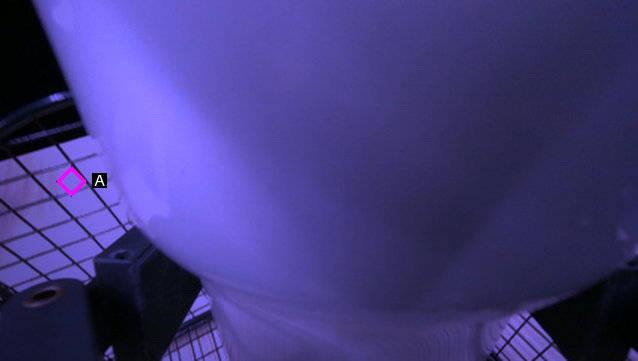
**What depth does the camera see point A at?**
~37.1 cm.

